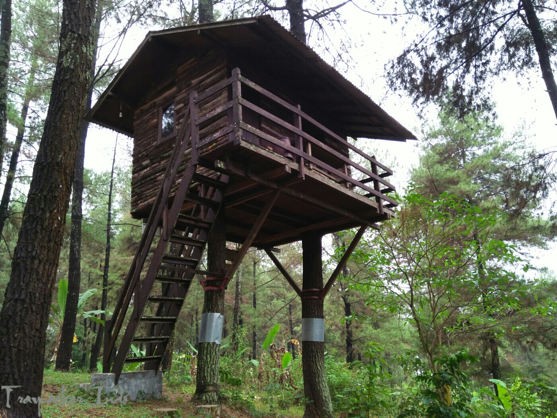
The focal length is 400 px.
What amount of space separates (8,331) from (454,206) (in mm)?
8396

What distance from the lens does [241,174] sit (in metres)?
6.45

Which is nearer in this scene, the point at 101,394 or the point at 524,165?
the point at 101,394

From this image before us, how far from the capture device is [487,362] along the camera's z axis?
17.8 metres

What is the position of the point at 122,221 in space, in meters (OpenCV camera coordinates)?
(-9.79, 0.76, 25.23)

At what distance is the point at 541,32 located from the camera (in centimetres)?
871

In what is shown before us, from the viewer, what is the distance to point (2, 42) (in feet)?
37.6

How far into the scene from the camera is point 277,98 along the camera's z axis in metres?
6.91

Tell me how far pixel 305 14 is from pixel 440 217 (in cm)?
759

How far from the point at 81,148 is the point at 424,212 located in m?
12.3

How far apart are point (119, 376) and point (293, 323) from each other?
32.7 meters

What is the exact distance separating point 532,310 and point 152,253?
17886 mm

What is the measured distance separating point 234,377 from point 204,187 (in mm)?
4659

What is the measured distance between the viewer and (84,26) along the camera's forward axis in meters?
6.50

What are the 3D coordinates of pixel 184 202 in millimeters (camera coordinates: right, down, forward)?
(-2008, -132, 8625)

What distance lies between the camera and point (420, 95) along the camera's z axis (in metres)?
10.4

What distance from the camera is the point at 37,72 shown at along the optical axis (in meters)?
15.9

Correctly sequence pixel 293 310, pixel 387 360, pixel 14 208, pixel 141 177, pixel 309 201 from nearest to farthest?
pixel 309 201
pixel 141 177
pixel 14 208
pixel 387 360
pixel 293 310

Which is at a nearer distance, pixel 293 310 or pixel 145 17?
pixel 145 17

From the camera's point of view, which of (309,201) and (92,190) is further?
(92,190)

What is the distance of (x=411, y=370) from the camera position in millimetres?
7492

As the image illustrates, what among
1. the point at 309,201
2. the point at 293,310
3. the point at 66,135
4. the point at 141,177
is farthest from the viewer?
the point at 293,310

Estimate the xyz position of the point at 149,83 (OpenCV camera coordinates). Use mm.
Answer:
(-3306, -3204, 10305)
